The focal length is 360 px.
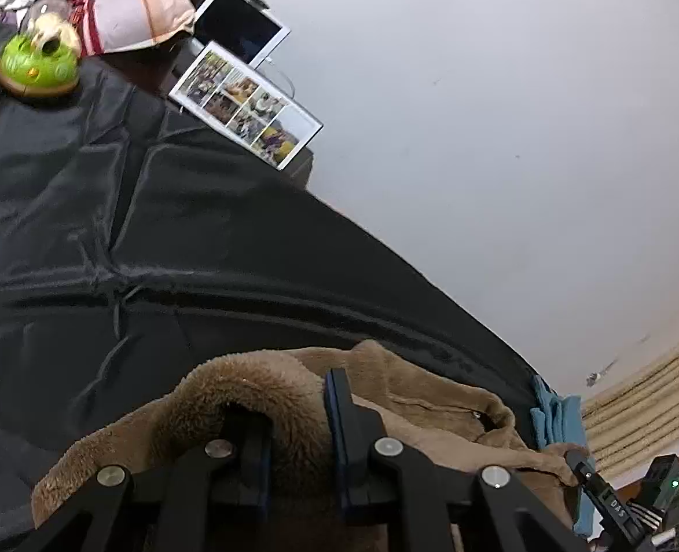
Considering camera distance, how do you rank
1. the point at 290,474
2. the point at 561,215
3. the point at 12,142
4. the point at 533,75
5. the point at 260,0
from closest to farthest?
the point at 290,474 → the point at 12,142 → the point at 260,0 → the point at 533,75 → the point at 561,215

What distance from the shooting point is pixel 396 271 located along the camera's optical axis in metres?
0.393

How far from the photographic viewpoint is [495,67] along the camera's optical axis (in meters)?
0.711

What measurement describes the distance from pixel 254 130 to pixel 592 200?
90.8 cm

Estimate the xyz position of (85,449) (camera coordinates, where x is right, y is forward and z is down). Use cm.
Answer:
(-8.1, 8.3, 5.6)

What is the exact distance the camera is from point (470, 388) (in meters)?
0.300

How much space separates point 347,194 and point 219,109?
45.5 centimetres

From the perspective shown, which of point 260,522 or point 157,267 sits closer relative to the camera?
point 260,522

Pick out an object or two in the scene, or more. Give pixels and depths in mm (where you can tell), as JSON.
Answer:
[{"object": "brown fleece garment", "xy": [424, 403]}, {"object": "green toy", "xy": [36, 67], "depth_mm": 142}, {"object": "white wall", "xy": [511, 96], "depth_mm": 739}, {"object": "black sheet", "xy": [19, 252], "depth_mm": 120}, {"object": "tablet", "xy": [242, 24], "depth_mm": 606}, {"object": "blue cloth", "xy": [560, 420], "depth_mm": 483}]

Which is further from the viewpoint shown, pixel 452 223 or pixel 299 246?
pixel 452 223

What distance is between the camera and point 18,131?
0.460 feet

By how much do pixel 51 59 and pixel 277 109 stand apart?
51.4 cm

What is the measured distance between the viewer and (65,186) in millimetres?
155

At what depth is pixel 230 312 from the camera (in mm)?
202

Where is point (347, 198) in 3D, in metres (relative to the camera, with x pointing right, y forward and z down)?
(0.023, 0.984, -0.218)

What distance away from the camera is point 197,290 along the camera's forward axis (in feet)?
0.631

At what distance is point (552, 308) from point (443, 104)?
722mm

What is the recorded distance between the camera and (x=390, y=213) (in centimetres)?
98.5
